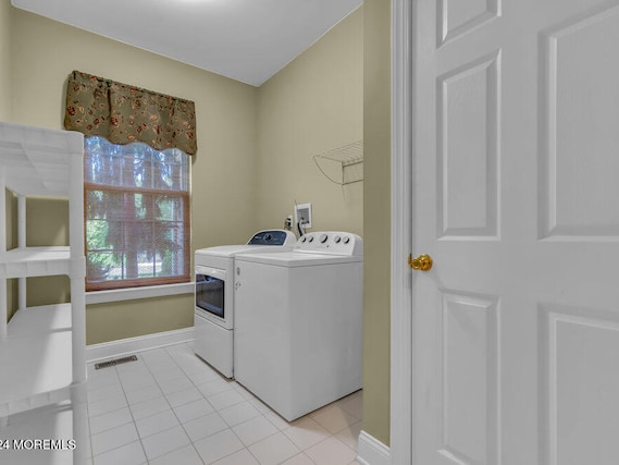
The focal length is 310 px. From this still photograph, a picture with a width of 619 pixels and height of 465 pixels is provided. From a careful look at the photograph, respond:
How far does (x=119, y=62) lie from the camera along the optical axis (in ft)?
9.18

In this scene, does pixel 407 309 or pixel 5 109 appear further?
pixel 5 109

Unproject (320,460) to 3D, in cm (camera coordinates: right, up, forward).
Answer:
(5, -108, 149)

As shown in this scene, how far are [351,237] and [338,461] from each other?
127 cm

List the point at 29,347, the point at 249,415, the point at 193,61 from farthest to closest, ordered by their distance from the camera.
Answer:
1. the point at 193,61
2. the point at 249,415
3. the point at 29,347

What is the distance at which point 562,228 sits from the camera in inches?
33.1

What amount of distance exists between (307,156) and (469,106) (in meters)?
1.94

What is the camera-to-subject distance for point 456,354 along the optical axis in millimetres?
1085

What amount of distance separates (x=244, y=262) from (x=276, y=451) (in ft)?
3.57

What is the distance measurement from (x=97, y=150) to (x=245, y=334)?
6.75 feet

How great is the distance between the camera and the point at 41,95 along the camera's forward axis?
2482mm

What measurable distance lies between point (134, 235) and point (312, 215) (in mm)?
1635

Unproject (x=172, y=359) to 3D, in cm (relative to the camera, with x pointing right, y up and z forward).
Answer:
(-116, -108, 268)

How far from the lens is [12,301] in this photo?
6.88 feet

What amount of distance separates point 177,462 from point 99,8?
3.06 m

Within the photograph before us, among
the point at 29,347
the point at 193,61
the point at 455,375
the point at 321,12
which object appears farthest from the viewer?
the point at 193,61

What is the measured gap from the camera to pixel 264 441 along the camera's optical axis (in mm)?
1620

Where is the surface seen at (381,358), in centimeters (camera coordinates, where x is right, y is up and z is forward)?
(33, -57, 142)

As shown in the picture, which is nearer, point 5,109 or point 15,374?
point 15,374

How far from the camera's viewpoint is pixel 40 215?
2.47m

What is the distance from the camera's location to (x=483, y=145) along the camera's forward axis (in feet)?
3.33

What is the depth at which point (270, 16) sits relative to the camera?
8.05 feet

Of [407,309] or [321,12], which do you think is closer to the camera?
[407,309]
